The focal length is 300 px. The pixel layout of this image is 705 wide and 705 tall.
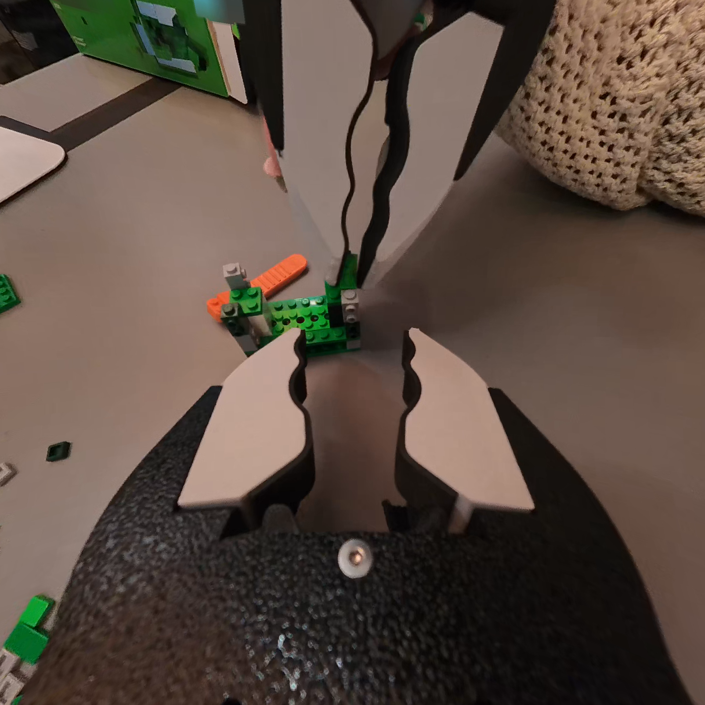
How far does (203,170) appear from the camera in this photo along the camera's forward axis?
26.8 centimetres

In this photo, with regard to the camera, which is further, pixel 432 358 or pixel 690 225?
pixel 690 225

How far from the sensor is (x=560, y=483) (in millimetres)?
65

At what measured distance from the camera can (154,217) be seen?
23.8 centimetres

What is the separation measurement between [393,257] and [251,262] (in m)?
0.128

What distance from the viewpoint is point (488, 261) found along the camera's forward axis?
8.30 inches

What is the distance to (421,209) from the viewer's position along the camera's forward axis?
11.4 centimetres

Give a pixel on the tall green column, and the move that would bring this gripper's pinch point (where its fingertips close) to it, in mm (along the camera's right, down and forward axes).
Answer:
(345,272), offset (-4, -28, -6)

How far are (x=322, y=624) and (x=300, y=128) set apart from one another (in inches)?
4.85

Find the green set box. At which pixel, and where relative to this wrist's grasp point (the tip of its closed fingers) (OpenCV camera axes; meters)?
(152, 46), offset (-0.218, -0.324, 0.178)

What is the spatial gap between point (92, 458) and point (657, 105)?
0.367 metres

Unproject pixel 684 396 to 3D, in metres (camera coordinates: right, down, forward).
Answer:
(0.181, 0.024, 0.162)

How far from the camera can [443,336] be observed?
0.598 ft

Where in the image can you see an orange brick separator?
(267, 282)

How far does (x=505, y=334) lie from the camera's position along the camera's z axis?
18.3 cm

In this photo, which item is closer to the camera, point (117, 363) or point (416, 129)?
point (416, 129)

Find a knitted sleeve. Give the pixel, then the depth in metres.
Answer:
[610, 114], 0.181 metres

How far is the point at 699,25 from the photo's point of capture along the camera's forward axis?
0.142 meters

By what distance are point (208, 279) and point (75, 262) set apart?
102 millimetres

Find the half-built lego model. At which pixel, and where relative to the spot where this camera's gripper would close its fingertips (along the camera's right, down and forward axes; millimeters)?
(305, 316), offset (-28, -11, 26)

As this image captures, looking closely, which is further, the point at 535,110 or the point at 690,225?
the point at 690,225

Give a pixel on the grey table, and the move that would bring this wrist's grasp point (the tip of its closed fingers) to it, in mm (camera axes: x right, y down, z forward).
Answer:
(133, 236), offset (-169, -80, 84)

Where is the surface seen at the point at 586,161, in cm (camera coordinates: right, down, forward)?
(15.7, -12.8, 19.9)
